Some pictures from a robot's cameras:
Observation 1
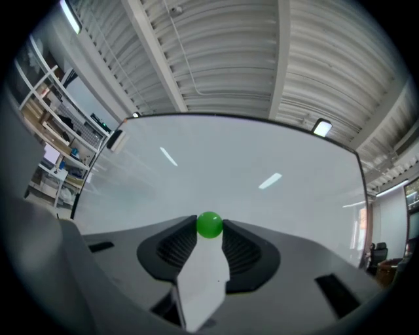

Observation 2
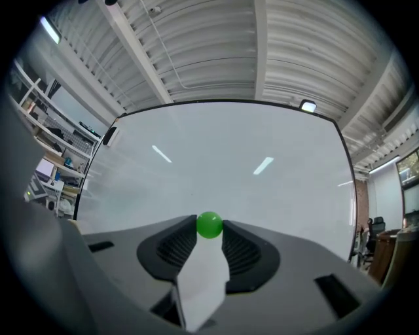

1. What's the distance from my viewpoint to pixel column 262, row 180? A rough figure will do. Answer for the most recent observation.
I'd say 20 cm.
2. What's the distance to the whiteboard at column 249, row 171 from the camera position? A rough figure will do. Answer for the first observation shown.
About 21 cm from the camera.
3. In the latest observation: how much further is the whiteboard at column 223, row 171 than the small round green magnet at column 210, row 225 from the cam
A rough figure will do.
It's 13 cm farther away.
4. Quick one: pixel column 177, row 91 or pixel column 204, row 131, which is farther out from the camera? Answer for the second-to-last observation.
Pixel column 177, row 91.
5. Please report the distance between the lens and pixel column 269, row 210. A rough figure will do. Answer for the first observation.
Somewhere near 17 cm.
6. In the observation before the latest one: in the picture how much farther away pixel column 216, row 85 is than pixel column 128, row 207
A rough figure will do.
Pixel column 216, row 85 sits 98 cm further back.
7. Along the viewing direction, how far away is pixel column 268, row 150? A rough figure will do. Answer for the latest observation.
Its depth is about 22 cm.
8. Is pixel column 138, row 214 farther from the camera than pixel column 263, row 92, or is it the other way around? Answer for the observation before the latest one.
Pixel column 263, row 92.
